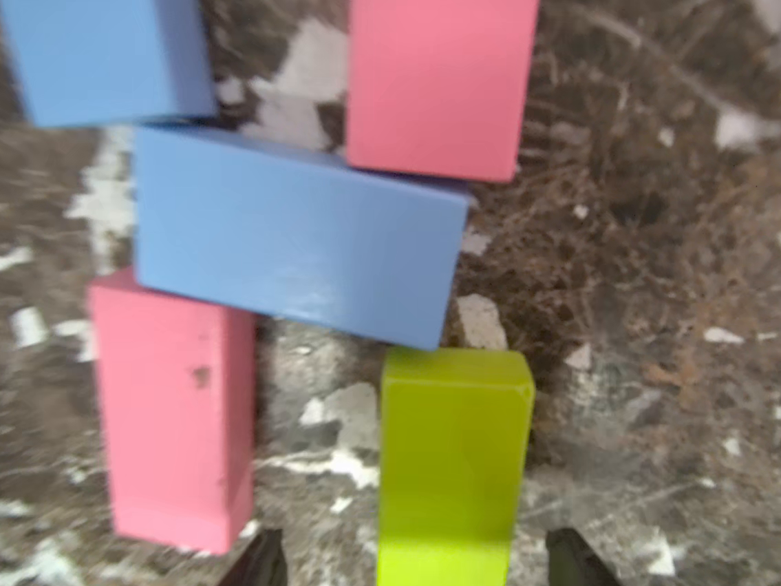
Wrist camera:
In image space from the wrist cam, does the gripper go up or down toward the yellow-green block @ (448,486)?

up

find the forward offset of the yellow-green block @ (448,486) from the fingertips along the approach axis
I need it in inches.

~0.3 inches

